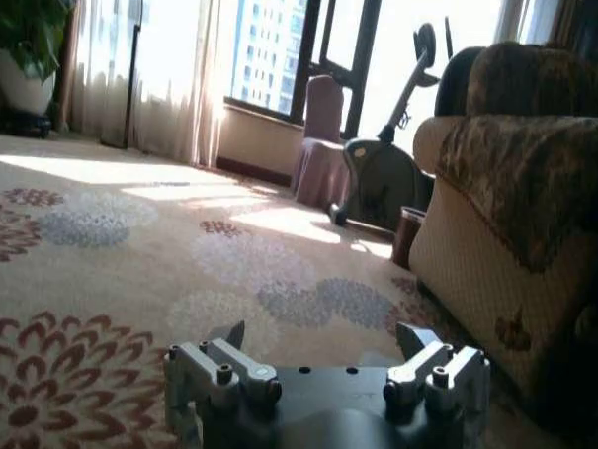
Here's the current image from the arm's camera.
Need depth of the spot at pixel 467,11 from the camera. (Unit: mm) Approx. 3114 mm.
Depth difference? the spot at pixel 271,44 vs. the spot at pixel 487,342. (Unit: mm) Approx. 2069 mm.
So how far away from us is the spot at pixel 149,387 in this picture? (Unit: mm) Approx. 700 mm.
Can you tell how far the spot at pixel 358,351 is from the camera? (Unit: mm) Approx. 1019 mm.
